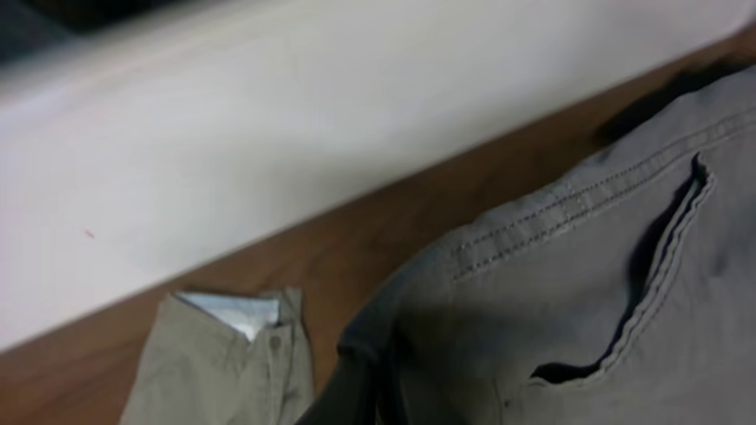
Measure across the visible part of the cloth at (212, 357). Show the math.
True span ≈ 24.5 cm
Edge pixels: (142, 357), (310, 357)
Span in the image = 310 − 142 = 168 px
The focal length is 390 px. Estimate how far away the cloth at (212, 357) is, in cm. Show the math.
Distance from the camera = focal length × true span ÷ span in the image = 390 × 24.5 ÷ 168 = 56.9 cm
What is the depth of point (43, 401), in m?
0.59
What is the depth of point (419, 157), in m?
0.70
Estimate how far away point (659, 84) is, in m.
0.76
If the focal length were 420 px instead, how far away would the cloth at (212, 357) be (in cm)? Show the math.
Distance from the camera = focal length × true span ÷ span in the image = 420 × 24.5 ÷ 168 = 61.2 cm
